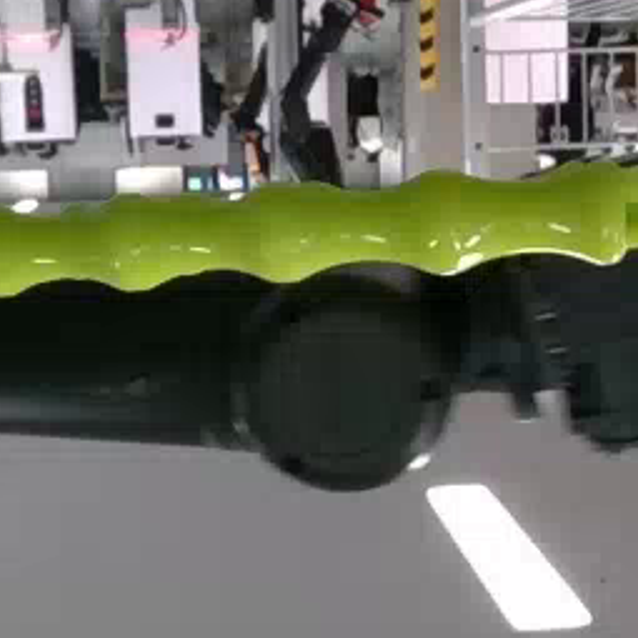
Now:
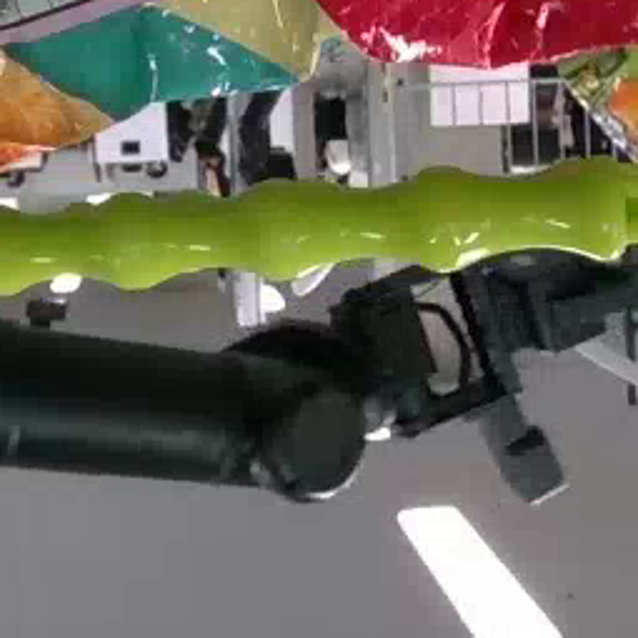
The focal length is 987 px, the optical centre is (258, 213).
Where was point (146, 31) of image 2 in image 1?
moved
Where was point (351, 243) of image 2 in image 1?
moved
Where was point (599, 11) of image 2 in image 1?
moved
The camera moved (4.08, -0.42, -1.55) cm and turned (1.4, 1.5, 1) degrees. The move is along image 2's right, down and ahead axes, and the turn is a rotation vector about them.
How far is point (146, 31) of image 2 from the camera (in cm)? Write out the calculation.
Match in image 1: it moved, so can't triangulate
Depth by eye ~ 15.7 cm
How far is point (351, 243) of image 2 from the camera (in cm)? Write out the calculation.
Match in image 1: it moved, so can't triangulate
Depth by eye ~ 14.7 cm
